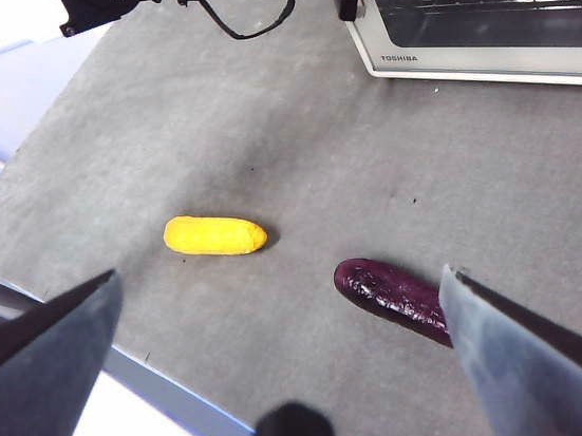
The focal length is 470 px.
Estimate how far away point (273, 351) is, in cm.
45.8
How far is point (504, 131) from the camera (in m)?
0.468
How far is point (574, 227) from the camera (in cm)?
39.4
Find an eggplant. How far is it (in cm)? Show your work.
Location: (394, 299)
Edge pixels: (388, 319), (409, 271)
Span in pixels = sqrt((409 - 388)^2 + (319 - 271)^2) = 52 px
Physical span ≈ 4.5 cm
Depth = focal length * physical span / span in pixels = 470 * 4.5 / 52 = 40.7 cm
